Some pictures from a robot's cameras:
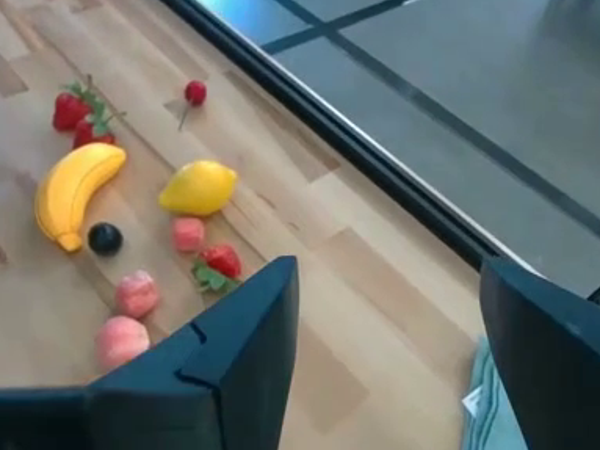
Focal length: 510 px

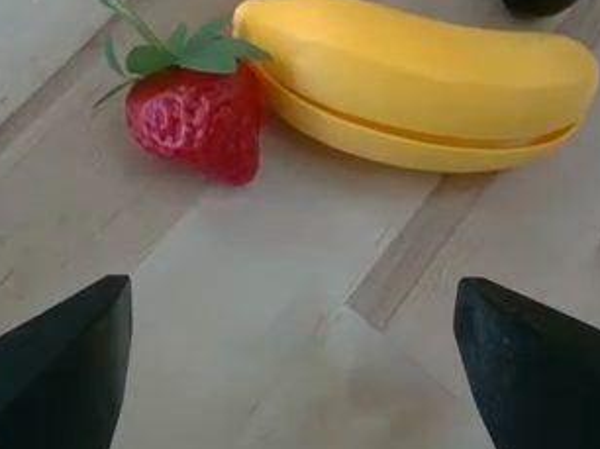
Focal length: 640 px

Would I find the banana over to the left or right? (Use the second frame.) Right.
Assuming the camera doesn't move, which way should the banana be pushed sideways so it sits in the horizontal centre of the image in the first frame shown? Right.
